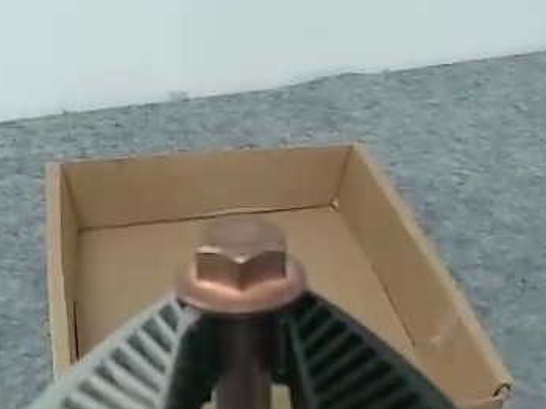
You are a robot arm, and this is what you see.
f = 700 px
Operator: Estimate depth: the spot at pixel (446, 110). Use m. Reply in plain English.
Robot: Looking through the camera, the spot at pixel (446, 110) is about 0.516 meters away.
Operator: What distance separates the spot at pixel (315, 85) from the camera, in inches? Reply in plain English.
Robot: From the viewpoint of this photo, the spot at pixel (315, 85) is 20.9 inches away.
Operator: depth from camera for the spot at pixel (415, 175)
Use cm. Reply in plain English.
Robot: From the lens, the spot at pixel (415, 175) is about 44.0 centimeters away.
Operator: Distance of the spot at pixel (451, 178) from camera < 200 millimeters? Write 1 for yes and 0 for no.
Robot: 0
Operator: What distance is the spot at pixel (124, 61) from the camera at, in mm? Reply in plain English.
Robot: Along the camera's viewing axis, the spot at pixel (124, 61) is 466 millimeters out.
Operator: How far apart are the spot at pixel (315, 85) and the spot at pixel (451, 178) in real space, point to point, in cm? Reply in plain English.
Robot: The straight-line distance between the spot at pixel (315, 85) and the spot at pixel (451, 178) is 14.2 centimeters.
